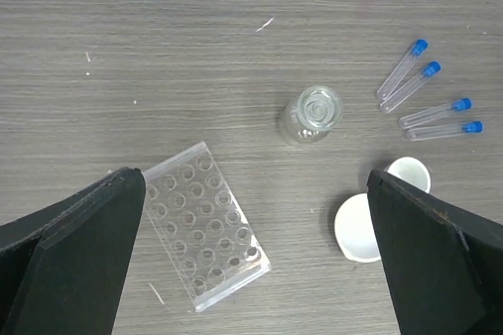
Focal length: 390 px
Q1. From the camera's view, if a tape measure were pulled out from the gripper to reach the blue cap at (475,126), which way would it extend, left or right?
A1. Right

Q2. With the gripper at the image centre, which of its sides is less likely to bump the small white round dish at (352,225), left or right?
A2. Left

Q3. From the camera's perspective, should a hand pushing the blue cap at (475,126) sideways away from the gripper start on its right or left side?
A3. Left

